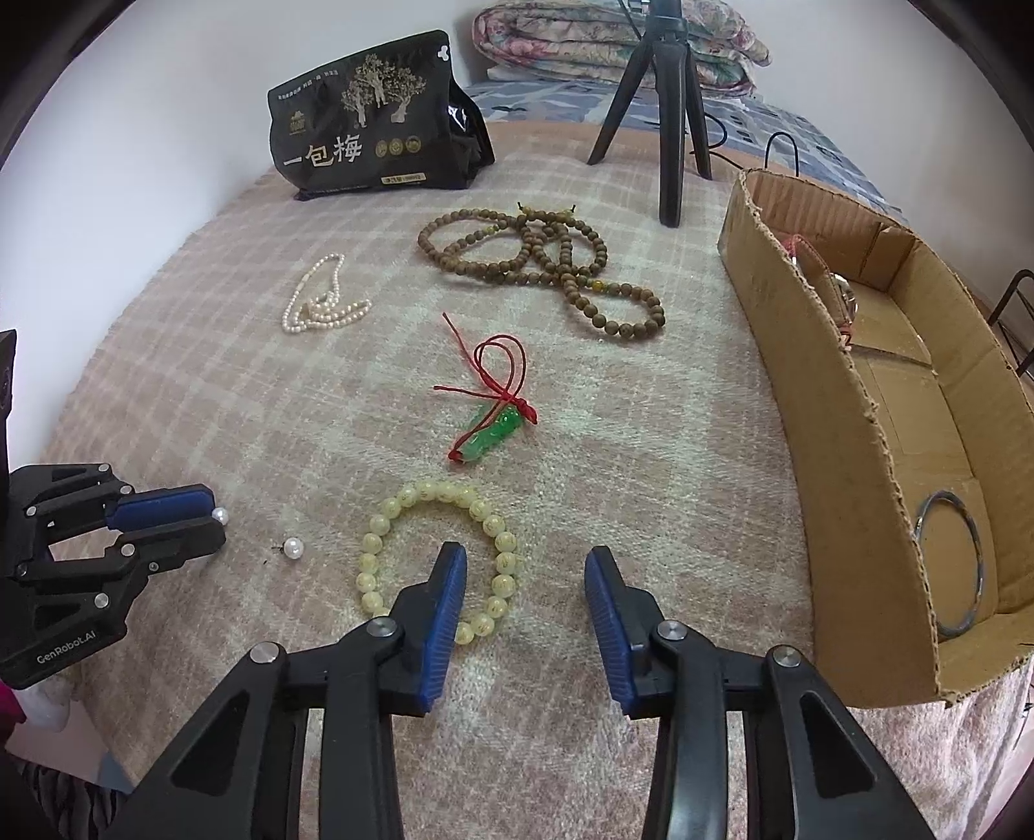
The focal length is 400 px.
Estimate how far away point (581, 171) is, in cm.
28.5
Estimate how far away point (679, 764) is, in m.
0.04
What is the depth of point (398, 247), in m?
0.24
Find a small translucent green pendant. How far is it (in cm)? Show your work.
Pixel: (508, 421)
Opposite edges: (461, 461), (518, 411)
Apparent size = √((518 − 461)² + (461 − 411)²) = 76 px
Actual size ≈ 3.0 cm
Depth = focal length × actual size ÷ apparent size = 400 × 3.0 ÷ 76 = 15.8 cm
